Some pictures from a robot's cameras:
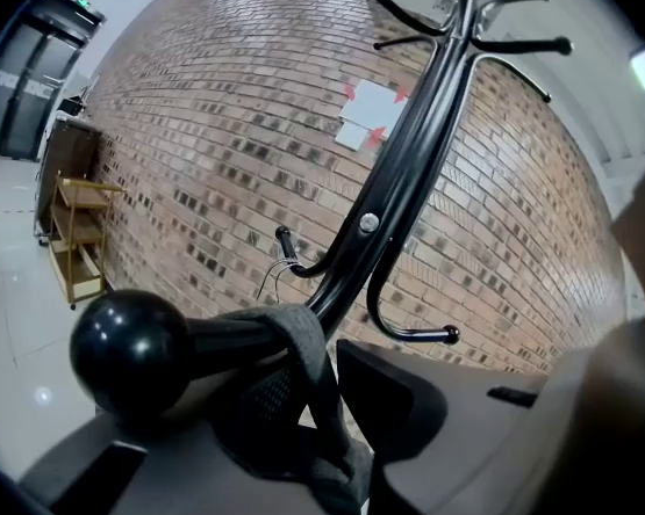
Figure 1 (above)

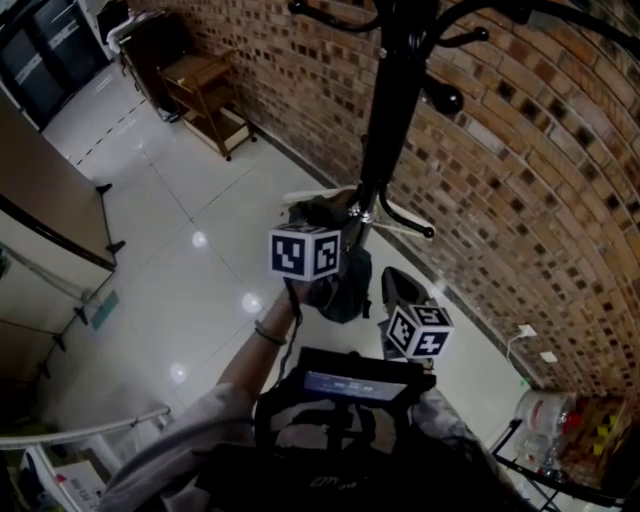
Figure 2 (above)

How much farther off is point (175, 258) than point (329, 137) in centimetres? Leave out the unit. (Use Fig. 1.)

10.7

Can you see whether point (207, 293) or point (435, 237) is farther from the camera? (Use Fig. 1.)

point (207, 293)

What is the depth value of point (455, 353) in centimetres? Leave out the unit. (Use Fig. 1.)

56.8

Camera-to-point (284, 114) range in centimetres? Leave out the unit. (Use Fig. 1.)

53.3

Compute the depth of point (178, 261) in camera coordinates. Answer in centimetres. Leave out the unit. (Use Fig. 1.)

63.6

